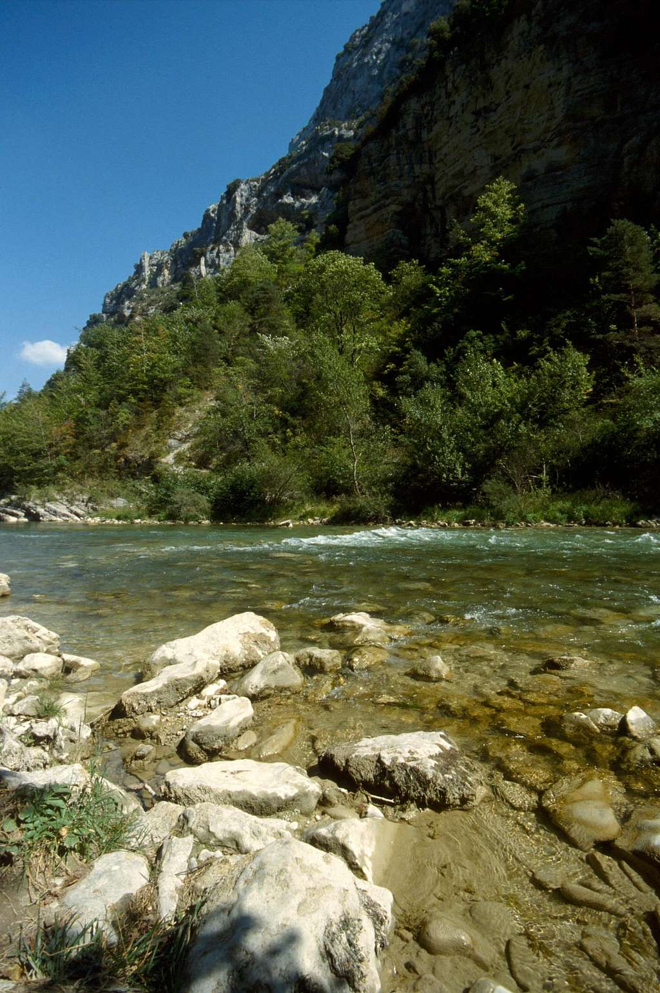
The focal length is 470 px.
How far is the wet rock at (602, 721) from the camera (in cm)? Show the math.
Endpoints: (585, 711), (619, 725)
True size ≈ 27.0 cm
Size in the image = √((619 − 585)² + (725 − 711)²) = 37 px
Depth = focal length × true size ÷ size in the image = 470 × 27.0 ÷ 37 = 343.0 cm
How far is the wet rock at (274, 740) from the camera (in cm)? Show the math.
Endpoints: (256, 757), (297, 723)
True size ≈ 39.5 cm
Size in the image = √((297 − 256)² + (757 − 723)²) = 53 px
Depth = focal length × true size ÷ size in the image = 470 × 39.5 ÷ 53 = 350.3 cm
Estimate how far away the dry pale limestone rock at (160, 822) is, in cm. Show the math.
Endpoints: (173, 803), (138, 848)
True size ≈ 29.1 cm
Size in the image = √((173 − 138)² + (848 − 803)²) = 57 px
Depth = focal length × true size ÷ size in the image = 470 × 29.1 ÷ 57 = 239.9 cm
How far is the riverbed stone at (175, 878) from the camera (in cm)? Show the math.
Endpoints: (180, 837), (160, 920)
True size ≈ 36.6 cm
Size in the image = √((180 − 160)² + (920 − 837)²) = 85 px
Depth = focal length × true size ÷ size in the image = 470 × 36.6 ÷ 85 = 202.4 cm
